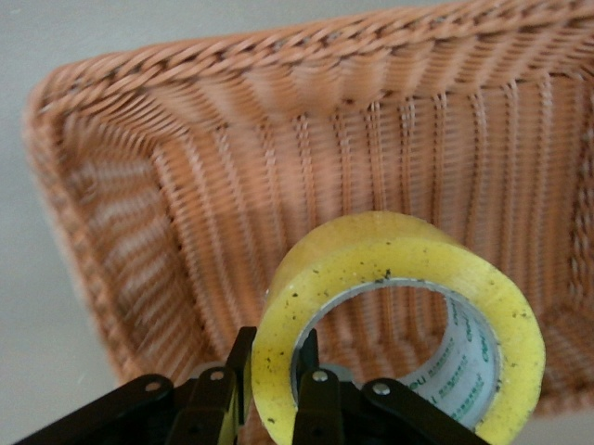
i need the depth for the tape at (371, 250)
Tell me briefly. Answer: Depth: 5.0 in.
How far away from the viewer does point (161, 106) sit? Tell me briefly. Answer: Approximately 7.0 in.
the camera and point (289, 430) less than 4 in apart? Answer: No.
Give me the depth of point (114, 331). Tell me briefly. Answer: Estimated at 7.5 in.
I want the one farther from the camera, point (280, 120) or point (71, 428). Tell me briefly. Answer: Probably point (280, 120).
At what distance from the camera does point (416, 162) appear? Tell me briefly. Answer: I'd estimate 9.0 in.
